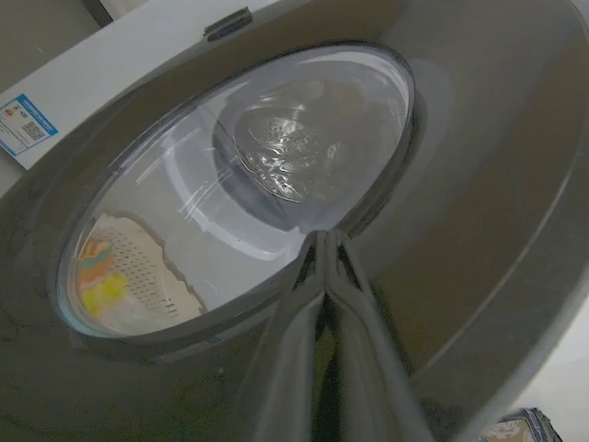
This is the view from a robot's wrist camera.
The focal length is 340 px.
[request] Is the point at (122, 32) out past 300 millimetres from the camera?
[reply] Yes
[request] Is the point at (193, 9) out past 1000 millimetres from the camera?
[reply] No
[request] Is the point at (102, 63) out past 300 millimetres from the camera?
[reply] Yes
[request] Is the point at (100, 84) out past 200 millimetres from the camera?
[reply] Yes
[request] Is the point at (83, 71) out past 920 millimetres from the camera?
[reply] No
[request] Is the point at (159, 48) out past 1000 millimetres from the camera?
[reply] No
